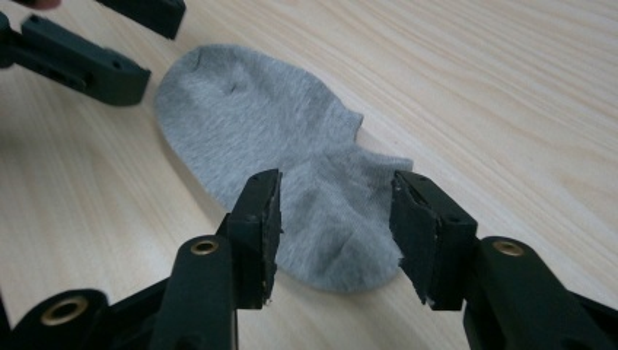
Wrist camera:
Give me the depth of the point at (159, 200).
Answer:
~6.7 inches
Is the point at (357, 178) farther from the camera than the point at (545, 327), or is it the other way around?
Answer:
the point at (357, 178)
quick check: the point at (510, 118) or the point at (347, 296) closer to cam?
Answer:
the point at (347, 296)
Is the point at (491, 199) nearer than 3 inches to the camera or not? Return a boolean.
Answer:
false
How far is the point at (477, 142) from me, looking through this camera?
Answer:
~6.6 inches
